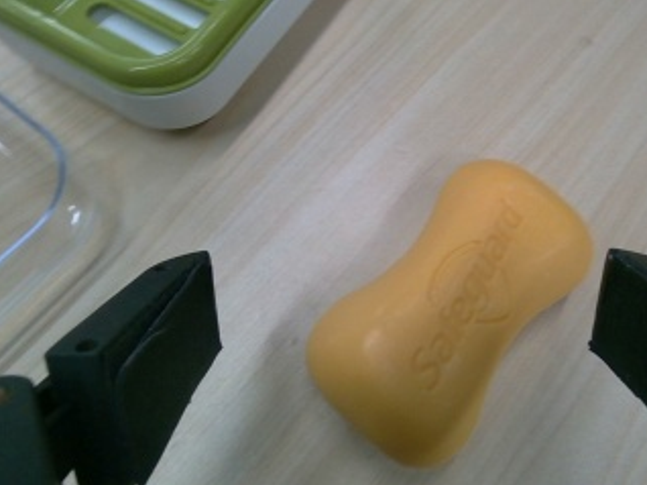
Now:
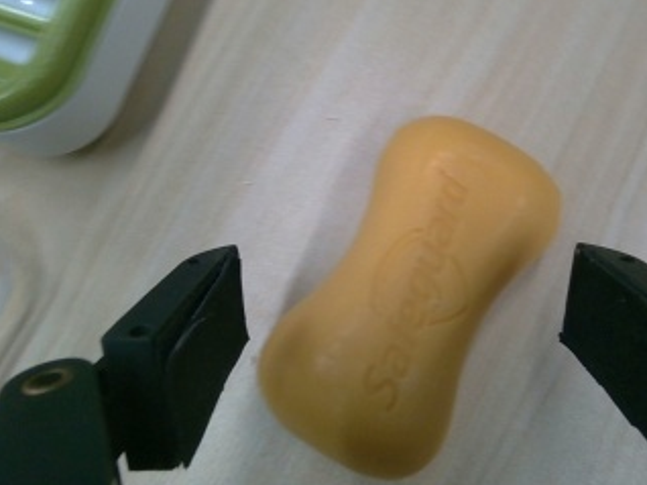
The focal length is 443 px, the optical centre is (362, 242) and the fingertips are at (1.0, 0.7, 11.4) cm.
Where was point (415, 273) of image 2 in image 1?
[469, 276]
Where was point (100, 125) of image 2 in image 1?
[208, 113]
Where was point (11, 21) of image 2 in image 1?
[159, 22]
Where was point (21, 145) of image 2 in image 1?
[137, 113]
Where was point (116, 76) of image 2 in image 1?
[233, 78]
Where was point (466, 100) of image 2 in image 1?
[517, 159]
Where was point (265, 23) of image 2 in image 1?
[358, 66]
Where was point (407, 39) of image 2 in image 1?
[474, 102]
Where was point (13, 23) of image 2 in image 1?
[160, 24]
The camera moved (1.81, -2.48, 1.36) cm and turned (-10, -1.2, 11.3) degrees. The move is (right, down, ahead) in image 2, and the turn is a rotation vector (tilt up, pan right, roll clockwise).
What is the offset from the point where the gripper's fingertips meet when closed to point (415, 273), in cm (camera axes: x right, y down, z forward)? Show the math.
Match in image 1: (469, 276)
Lens distortion: small
With the camera's turn undone = (469, 276) rotated by (10, 1.2, -11.3) degrees = (476, 176)
Shift in y = 176 − 273 = -97 px
Pixels from centre = 176 − 242 = -66 px
Depth = (focal length × move down − pixels from centre × move ahead) / shift = (443 × (-2.48) − (-66) × 1.36) / (-97) = (-1098.64 − (-89.76)) / (-97) = -1008.88 / (-97) = 10.4 cm
Right of the camera = (x − centre x) × depth / focal length = (415 − 362) × 10.4 / 443 = 1.2 cm
Down from the camera = (y − centre y) × depth / focal length = (273 − 242) × 10.4 / 443 = 0.7 cm
Offset = (right, down, depth) − fingertips = (1.2, 0.7, 10.4) − (1.0, 0.7, 11.4) = (0.2, 0.0, -1.0) cm
Between the fingers? yes
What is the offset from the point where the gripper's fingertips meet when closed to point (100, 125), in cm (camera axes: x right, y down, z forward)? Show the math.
Match in image 1: (208, 113)
Lens distortion: small
With the camera's turn undone = (208, 113) rotated by (10, 1.2, -11.3) degrees = (178, 60)
Shift in x = 178 − 100 = 78 px
Pixels from centre = 178 − 362 = -184 px
Depth = (focal length × move right − pixels from centre × move ahead) / shift = (443 × 1.81 − (-184) × 1.36) / 78 = (801.83 − (-250.24)) / 78 = 1052.07 / 78 = 13.5 cm
Right of the camera = (x − centre x) × depth / focal length = (100 − 362) × 13.5 / 443 = -8.0 cm
Down from the camera = (y − centre y) × depth / focal length = (125 − 242) × 13.5 / 443 = -3.6 cm
Offset = (right, down, depth) − fingertips = (-8.0, -3.6, 13.5) − (1.0, 0.7, 11.4) = (-9.0, -4.3, 2.1) cm
Between the fingers? no
